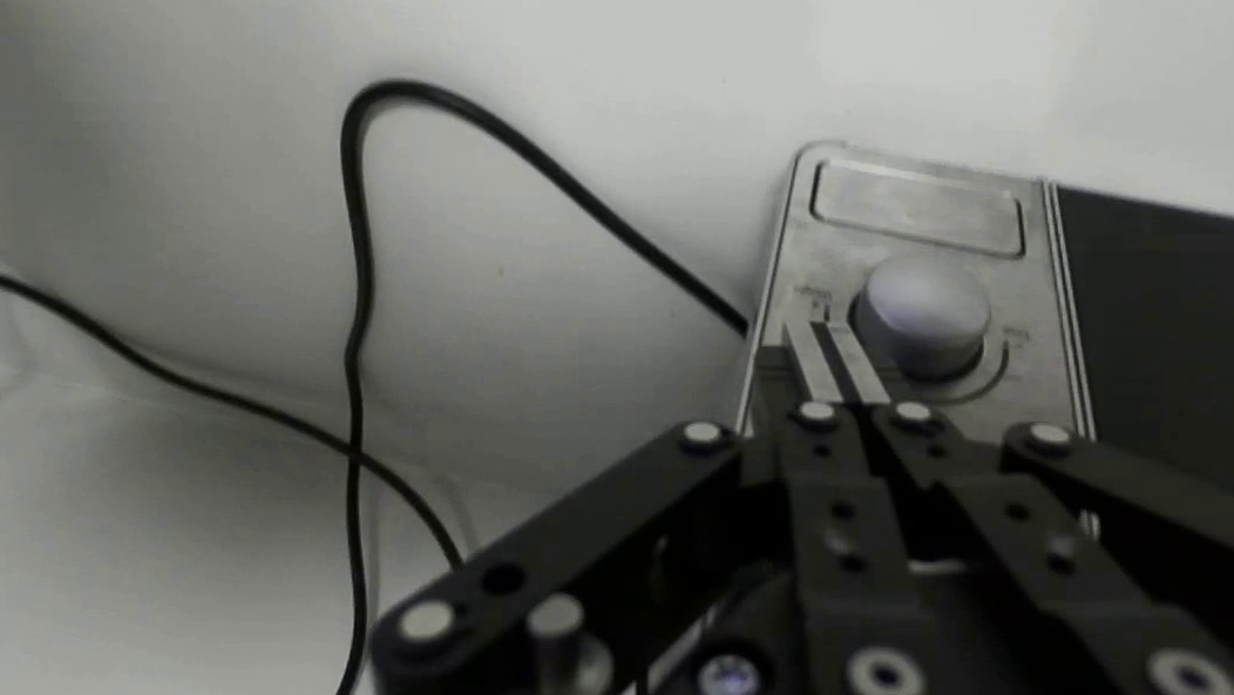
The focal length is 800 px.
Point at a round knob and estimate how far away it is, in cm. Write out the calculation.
Pixel: (923, 315)
Endpoints: (863, 286), (982, 346)
Size in the image = √((982 - 863)² + (346 - 286)²) = 133 px
Real size ≈ 3.1 cm
Depth = focal length × real size / size in the image = 800 × 3.1 / 133 = 18.6 cm
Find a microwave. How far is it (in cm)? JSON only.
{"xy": [1222, 351], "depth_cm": 20.4}
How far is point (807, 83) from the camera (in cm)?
26.1
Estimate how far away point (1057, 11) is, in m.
0.227
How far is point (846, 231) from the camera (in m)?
0.227
